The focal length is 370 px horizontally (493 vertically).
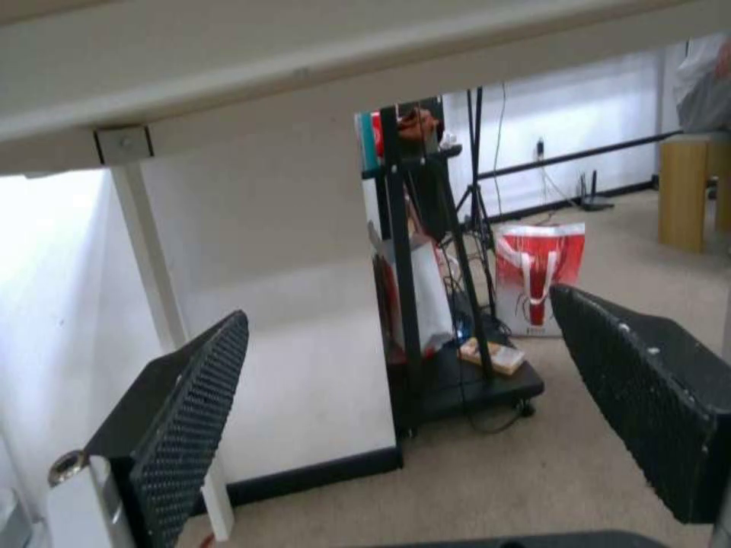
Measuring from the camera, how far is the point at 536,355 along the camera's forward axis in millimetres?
1275

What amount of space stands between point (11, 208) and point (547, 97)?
308.6cm

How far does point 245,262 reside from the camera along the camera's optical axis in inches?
32.39

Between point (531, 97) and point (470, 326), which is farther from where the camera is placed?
point (531, 97)

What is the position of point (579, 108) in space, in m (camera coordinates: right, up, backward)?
(1.618, 0.998, -2.842)

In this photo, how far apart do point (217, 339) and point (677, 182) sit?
2331mm

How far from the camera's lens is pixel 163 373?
91mm

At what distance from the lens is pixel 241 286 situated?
83.4 cm

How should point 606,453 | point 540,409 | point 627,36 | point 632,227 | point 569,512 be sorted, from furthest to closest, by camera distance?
point 632,227 > point 540,409 > point 606,453 > point 569,512 > point 627,36

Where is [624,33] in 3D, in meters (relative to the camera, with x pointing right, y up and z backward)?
(0.452, 0.330, -0.652)

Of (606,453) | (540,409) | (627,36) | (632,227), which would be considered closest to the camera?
(627,36)

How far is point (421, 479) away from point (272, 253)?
21.29 inches

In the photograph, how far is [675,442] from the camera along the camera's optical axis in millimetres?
71

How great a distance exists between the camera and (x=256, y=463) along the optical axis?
93.4 centimetres

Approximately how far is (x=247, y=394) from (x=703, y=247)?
215.2cm

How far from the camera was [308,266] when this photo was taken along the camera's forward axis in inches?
32.87

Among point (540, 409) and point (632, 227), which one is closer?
point (540, 409)

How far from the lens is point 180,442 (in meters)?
0.082

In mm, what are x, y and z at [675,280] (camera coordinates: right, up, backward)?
(1299, 2, -1563)

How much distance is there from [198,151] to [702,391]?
0.843 metres

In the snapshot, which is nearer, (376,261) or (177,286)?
(177,286)

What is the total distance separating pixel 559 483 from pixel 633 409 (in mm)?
886

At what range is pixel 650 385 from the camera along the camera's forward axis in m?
0.076
